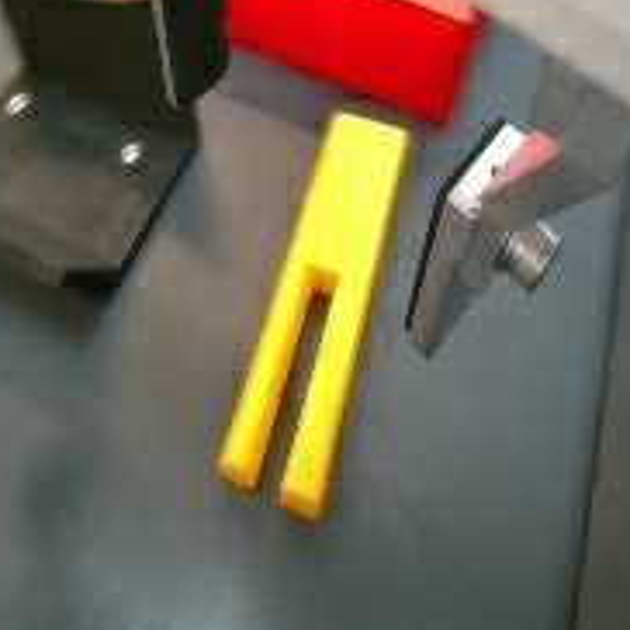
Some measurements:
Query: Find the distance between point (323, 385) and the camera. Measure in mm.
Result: About 211 millimeters.
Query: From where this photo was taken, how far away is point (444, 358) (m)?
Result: About 0.235 meters.
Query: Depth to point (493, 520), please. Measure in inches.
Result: About 8.1 inches.
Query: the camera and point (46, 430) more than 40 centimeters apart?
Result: No.
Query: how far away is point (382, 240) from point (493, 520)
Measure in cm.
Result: About 9.7 centimeters.
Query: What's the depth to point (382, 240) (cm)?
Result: About 24.4 centimeters.
